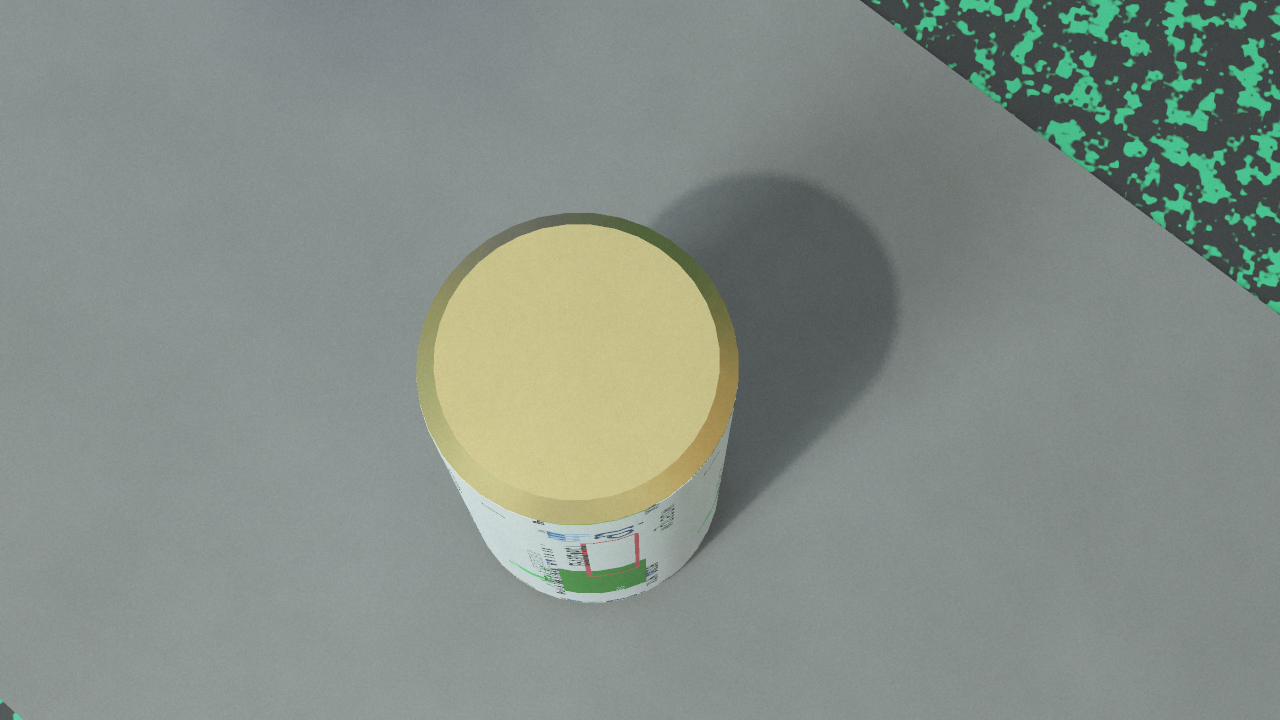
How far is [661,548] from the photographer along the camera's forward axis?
0.43 m

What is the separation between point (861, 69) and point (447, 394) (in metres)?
0.20

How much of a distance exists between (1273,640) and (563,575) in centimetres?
18.8

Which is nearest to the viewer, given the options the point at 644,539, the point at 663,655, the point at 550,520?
the point at 550,520

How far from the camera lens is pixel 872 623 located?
1.582ft

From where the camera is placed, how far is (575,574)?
434 mm

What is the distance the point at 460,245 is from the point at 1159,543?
20.4cm

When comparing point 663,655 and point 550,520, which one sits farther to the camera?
point 663,655

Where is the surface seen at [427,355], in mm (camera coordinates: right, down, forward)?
(-43, -1, 377)

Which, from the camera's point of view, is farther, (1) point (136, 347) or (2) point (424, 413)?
(1) point (136, 347)

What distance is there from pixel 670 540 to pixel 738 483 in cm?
7.0

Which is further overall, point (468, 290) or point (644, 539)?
point (644, 539)

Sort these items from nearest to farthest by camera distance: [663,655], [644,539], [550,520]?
[550,520] < [644,539] < [663,655]

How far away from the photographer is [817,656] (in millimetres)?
480

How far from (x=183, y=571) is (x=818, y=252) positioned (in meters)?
0.19

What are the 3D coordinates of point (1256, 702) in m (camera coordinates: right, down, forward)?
(0.158, 0.088, 0.476)

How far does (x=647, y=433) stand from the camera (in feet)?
1.22

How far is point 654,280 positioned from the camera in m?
0.38

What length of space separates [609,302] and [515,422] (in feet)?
0.10

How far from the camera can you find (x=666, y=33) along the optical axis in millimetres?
527

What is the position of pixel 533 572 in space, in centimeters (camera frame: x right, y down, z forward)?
(-2.6, 5.1, 44.9)

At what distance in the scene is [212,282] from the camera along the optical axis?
508 mm

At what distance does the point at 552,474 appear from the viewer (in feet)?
1.21
